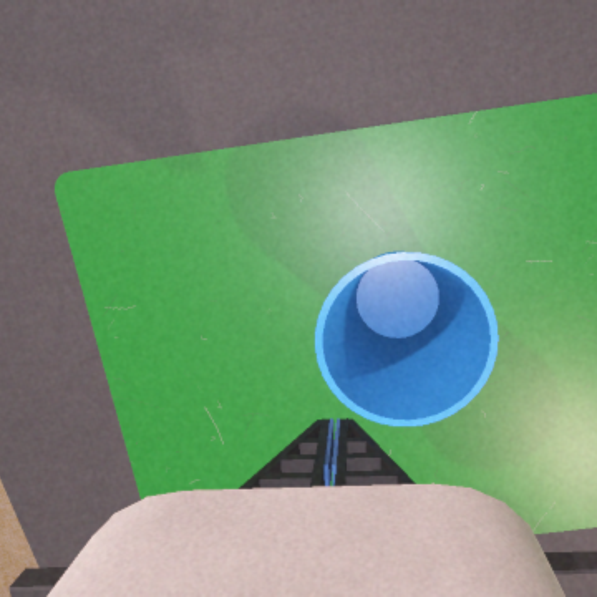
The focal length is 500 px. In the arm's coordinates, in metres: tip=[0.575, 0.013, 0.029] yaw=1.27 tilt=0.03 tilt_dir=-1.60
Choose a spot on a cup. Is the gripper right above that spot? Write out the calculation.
Cup: at (407, 339)
Where the gripper would land: (344, 371)
Offset right in the image ~ 0.032 m
Offset up in the image ~ -0.005 m (as if seen from straight overhead; perspective puts the point's pixel above the landing spot)
Image right, in the arm's axes = (cos(yaw), sin(yaw)) = (cos(1.27), sin(1.27)) = (0.296, 0.955)
Image up, in the arm's axes = (-sin(yaw), cos(yaw)) = (-0.955, 0.296)
Move = offset right * image right + offset up * image up = 0.032 * (0.296, 0.955) + (-0.005) * (-0.955, 0.296) = (0.014, 0.029) m
Goal = tip + move = (0.575, 0.013) + (0.014, 0.029) = (0.589, 0.042) m
Distance to move = sqrt(0.014**2 + 0.029**2) = 0.032 m
Lined up (within 0.02 m)? 0.032 >= 0.02, so no
